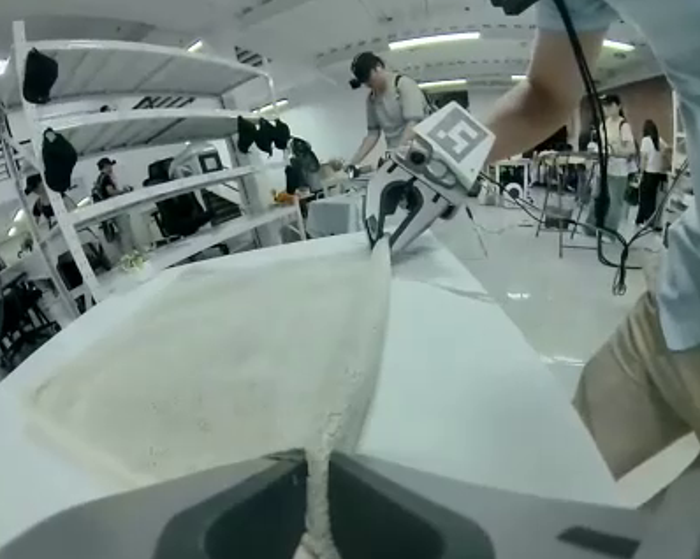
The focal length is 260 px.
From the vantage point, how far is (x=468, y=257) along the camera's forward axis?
2355 mm

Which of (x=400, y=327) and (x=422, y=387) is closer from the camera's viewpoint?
(x=422, y=387)

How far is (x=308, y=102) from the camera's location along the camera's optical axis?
16.942ft

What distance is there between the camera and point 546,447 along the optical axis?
0.099 m

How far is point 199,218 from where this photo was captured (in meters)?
2.492

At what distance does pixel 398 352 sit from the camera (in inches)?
7.07

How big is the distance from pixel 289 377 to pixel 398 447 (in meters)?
0.079

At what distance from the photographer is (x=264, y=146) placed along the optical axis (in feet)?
6.643

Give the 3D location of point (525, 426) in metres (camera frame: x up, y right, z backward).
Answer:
(-0.070, 0.092, -0.112)

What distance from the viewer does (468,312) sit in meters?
0.218

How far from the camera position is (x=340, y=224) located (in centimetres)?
180.4

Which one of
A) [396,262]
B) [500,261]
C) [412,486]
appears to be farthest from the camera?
[500,261]

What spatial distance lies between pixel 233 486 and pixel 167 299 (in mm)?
344

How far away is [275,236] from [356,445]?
9.928 ft

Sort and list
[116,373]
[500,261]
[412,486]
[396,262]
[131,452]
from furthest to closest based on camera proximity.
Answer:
1. [500,261]
2. [396,262]
3. [116,373]
4. [131,452]
5. [412,486]

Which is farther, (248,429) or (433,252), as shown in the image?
(433,252)

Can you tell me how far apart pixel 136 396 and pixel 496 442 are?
23.3 centimetres

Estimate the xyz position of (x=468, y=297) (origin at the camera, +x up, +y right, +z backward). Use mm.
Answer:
(-15, 109, -239)

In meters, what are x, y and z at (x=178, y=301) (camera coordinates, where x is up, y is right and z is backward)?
(-0.023, -0.228, -0.310)

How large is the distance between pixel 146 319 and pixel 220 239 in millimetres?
1488

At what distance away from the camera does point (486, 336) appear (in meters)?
0.185

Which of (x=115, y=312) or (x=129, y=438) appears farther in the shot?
(x=115, y=312)

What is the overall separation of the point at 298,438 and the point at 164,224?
2920 mm
